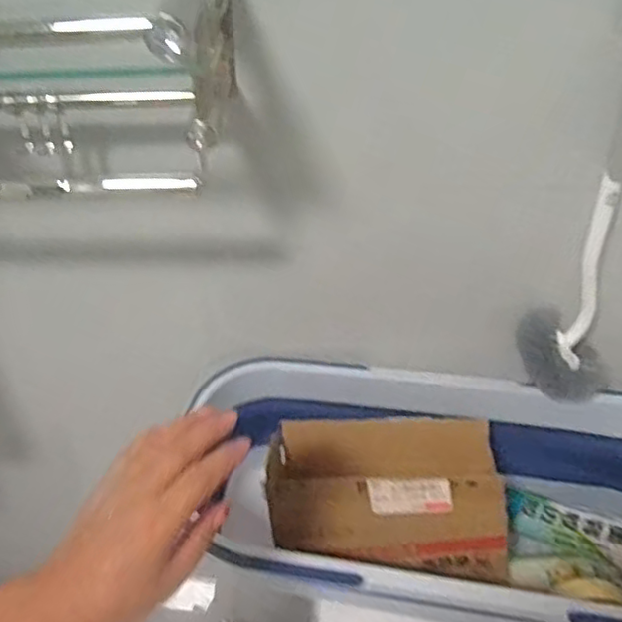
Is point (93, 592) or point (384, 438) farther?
point (384, 438)

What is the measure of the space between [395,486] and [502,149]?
385 millimetres

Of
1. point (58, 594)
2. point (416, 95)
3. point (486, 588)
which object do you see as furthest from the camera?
point (416, 95)

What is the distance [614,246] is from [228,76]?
1.554 feet

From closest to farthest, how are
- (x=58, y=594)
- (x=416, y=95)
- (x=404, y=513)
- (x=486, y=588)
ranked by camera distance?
(x=58, y=594)
(x=486, y=588)
(x=404, y=513)
(x=416, y=95)

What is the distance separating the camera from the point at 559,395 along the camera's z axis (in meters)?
0.72

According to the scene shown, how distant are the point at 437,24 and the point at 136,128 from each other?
1.170 ft

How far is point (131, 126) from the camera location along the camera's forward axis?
548mm

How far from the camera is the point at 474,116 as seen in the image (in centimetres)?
72.5

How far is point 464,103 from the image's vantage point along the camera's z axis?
721 millimetres

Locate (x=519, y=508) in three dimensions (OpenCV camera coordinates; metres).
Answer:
(0.215, 0.208, 0.738)

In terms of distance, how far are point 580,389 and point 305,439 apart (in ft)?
0.95

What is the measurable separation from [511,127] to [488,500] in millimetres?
393

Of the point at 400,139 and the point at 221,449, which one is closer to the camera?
the point at 221,449

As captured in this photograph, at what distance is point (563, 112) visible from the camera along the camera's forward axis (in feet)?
2.33

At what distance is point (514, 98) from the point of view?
0.71m

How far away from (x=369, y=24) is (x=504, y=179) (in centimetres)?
23.2

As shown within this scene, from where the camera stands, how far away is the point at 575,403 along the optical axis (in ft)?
2.36

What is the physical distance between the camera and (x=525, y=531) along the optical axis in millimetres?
729

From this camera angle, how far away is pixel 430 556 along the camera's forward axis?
667 mm

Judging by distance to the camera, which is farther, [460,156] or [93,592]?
[460,156]

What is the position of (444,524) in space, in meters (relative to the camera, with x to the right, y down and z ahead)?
(0.122, 0.202, 0.651)

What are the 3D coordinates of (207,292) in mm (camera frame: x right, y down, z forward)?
(-141, -27, 821)
